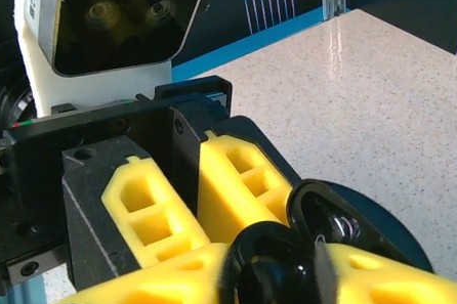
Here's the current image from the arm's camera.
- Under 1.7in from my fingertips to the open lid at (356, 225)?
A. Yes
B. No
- A
